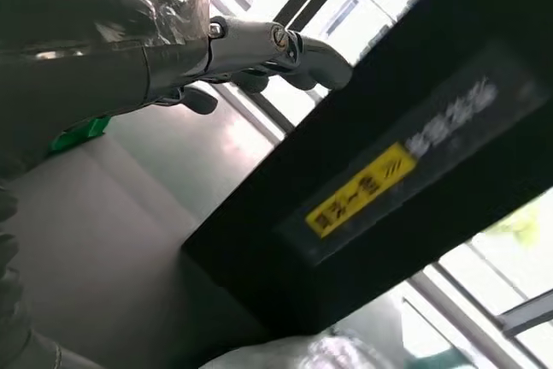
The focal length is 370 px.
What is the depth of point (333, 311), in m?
0.337
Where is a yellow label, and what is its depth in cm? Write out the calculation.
Position in the image: (393, 163)
Edge pixels: (350, 179), (369, 202)
Size in the image = sqrt((369 - 350)^2 + (202 - 179)^2) = 30 px
Real size ≈ 2.3 cm
Distance from the camera = focal length * real size / size in the image = 370 * 2.3 / 30 = 28.4 cm
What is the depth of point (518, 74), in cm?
21.6
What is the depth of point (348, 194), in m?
0.290
